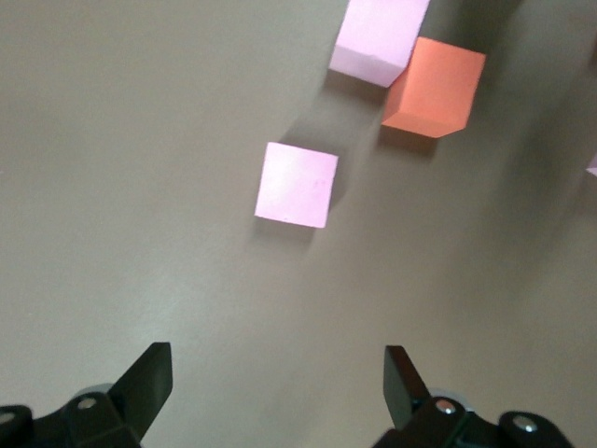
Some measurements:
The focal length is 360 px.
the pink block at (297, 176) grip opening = 59 mm
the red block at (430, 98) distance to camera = 301 mm
